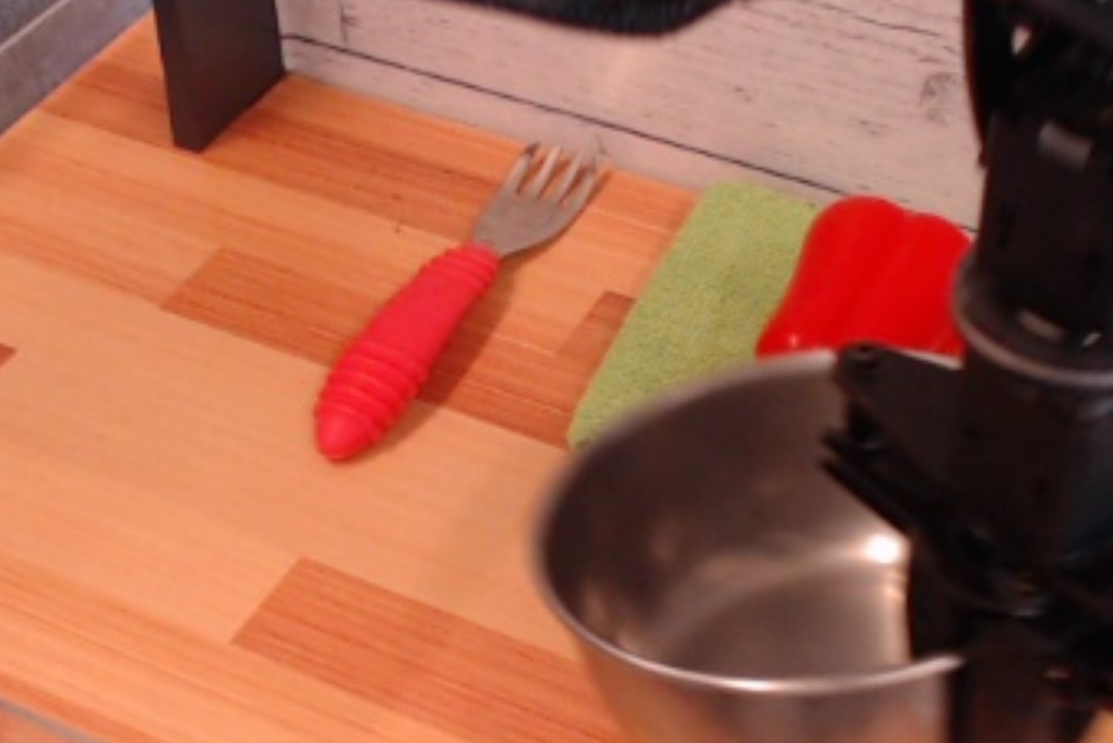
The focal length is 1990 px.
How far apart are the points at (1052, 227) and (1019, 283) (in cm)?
1.4
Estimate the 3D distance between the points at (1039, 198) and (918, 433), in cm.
7.0
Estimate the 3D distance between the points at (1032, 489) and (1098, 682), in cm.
4.1
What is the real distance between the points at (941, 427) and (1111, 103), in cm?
8.2
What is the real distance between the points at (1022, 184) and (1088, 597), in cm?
7.3
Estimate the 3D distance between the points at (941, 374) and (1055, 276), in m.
0.07
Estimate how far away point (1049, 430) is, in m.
0.32
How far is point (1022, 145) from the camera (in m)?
0.29
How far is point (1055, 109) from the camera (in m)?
0.29
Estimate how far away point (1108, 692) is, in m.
0.34
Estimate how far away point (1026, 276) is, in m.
0.30
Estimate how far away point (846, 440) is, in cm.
38.3
